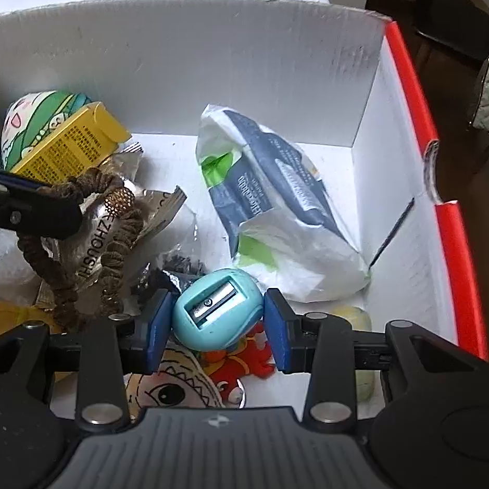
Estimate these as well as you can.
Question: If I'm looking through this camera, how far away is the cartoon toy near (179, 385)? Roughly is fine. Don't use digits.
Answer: six inches

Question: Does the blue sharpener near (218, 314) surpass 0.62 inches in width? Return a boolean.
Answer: true

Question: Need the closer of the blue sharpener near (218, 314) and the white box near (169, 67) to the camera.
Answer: the blue sharpener

